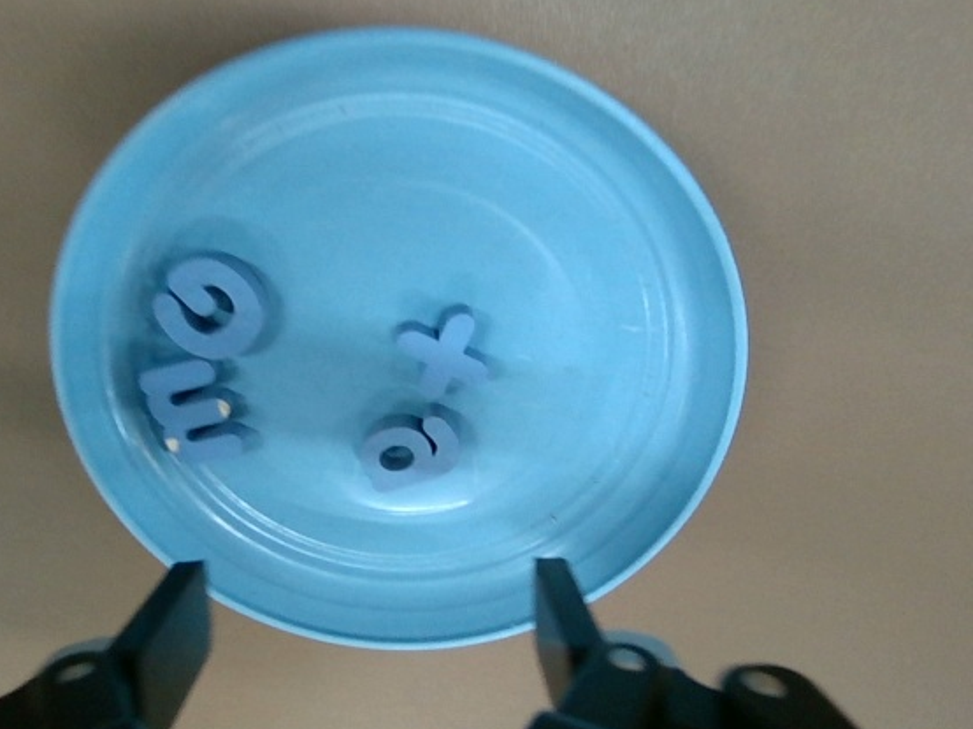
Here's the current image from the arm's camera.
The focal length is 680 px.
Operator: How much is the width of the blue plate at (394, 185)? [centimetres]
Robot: 19.3 cm
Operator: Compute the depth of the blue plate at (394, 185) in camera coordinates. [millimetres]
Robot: 192 mm
